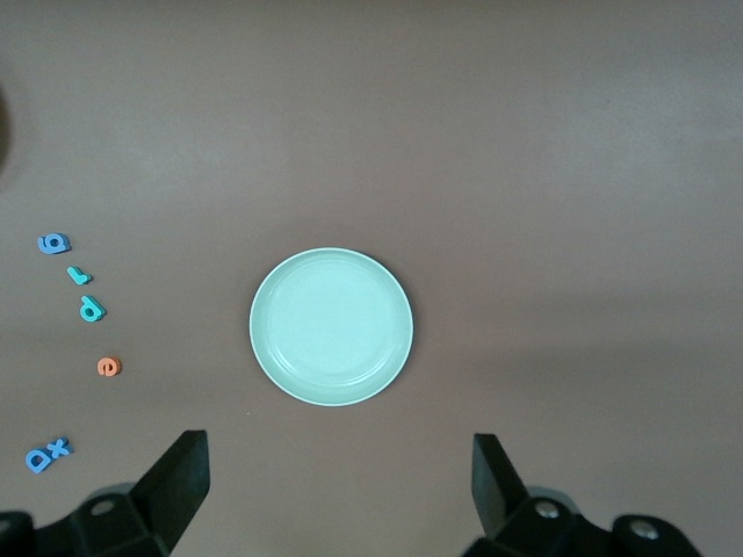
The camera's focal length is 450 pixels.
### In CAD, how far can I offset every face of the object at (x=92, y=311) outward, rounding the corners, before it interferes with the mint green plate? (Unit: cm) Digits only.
19.3

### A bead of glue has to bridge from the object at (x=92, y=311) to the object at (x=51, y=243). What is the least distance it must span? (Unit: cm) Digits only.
5.9

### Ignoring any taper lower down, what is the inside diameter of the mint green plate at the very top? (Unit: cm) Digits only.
18.7

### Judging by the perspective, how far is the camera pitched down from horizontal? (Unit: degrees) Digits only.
81

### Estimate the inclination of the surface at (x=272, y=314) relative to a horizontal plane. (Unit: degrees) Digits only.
21

